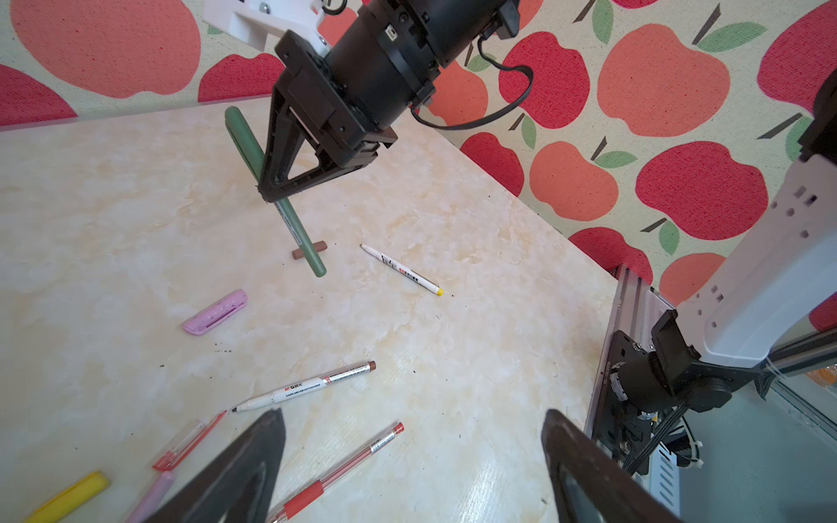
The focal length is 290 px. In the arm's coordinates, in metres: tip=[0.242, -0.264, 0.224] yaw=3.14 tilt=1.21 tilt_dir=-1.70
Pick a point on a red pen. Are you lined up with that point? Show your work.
Red pen: pixel (345, 471)
Going straight down, the gripper lands at: (329, 494)
Gap right in the image ≈ 0.010 m
Gap up in the image ≈ 0.015 m
Image right, in the arm's axes = (cos(yaw), sin(yaw)) = (cos(3.14), sin(3.14)) = (-1.000, 0.002)
Image up, in the arm's axes = (-sin(yaw), cos(yaw)) = (-0.002, -1.000)
Move = gap right × image right + gap up × image up = 0.010 × (-1.000, 0.002) + 0.015 × (-0.002, -1.000) = (-0.010, -0.015) m
Target = tip + move = (0.242, -0.264) + (-0.010, -0.015) = (0.232, -0.279) m
Distance to move = √((-0.010)² + (-0.015)²) = 0.018 m
Lined up (within 0.02 m)? 0.018 < 0.02, so yes
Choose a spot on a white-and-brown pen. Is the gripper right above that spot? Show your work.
White-and-brown pen: pixel (303, 389)
Going straight down, the gripper lands at: (329, 494)
Gap right in the image ≈ -0.038 m
Gap up in the image ≈ 0.074 m
Image right, in the arm's axes = (cos(yaw), sin(yaw)) = (cos(3.14), sin(3.14)) = (-1.000, 0.002)
Image up, in the arm's axes = (-sin(yaw), cos(yaw)) = (-0.002, -1.000)
Move = gap right × image right + gap up × image up = -0.038 × (-1.000, 0.002) + 0.074 × (-0.002, -1.000) = (0.038, -0.074) m
Target = tip + move = (0.242, -0.264) + (0.038, -0.074) = (0.280, -0.338) m
Distance to move = √(0.038² + (-0.074)²) = 0.083 m
Lined up (within 0.02 m)? 0.083 ≥ 0.02, so no
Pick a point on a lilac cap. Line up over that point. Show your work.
Lilac cap: pixel (216, 312)
Going straight down, the gripper lands at: (329, 494)
Gap right in the image ≈ -0.134 m
Gap up in the image ≈ 0.131 m
Image right, in the arm's axes = (cos(yaw), sin(yaw)) = (cos(3.14), sin(3.14)) = (-1.000, 0.002)
Image up, in the arm's axes = (-sin(yaw), cos(yaw)) = (-0.002, -1.000)
Move = gap right × image right + gap up × image up = -0.134 × (-1.000, 0.002) + 0.131 × (-0.002, -1.000) = (0.134, -0.131) m
Target = tip + move = (0.242, -0.264) + (0.134, -0.131) = (0.376, -0.395) m
Distance to move = √(0.134² + (-0.131)²) = 0.187 m
Lined up already (within 0.02 m)? 0.187 ≥ 0.02, so no
